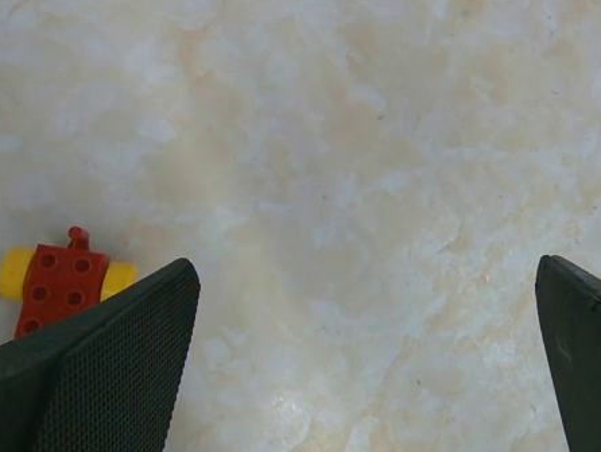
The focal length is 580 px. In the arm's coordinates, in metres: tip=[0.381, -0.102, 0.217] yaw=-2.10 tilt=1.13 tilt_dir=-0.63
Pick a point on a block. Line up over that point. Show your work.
Block: at (59, 278)
Where the gripper would land: (294, 312)
Gap right in the picture ≈ -0.118 m
Gap up in the picture ≈ 0.012 m
Picture right, in the arm's axes = (cos(yaw), sin(yaw)) = (cos(-2.10), sin(-2.10)) = (-0.505, -0.863)
Picture up, in the arm's axes = (-sin(yaw), cos(yaw)) = (0.863, -0.505)
Move = gap right * picture right + gap up * picture up = -0.118 * (-0.505, -0.863) + 0.012 * (0.863, -0.505) = (0.070, 0.096) m
Goal = tip + move = (0.381, -0.102) + (0.070, 0.096) = (0.451, -0.006) m
Distance to move = sqrt(0.070^2 + 0.096^2) = 0.119 m
Lined up to begin with (within 0.02 m)? 0.119 >= 0.02, so no
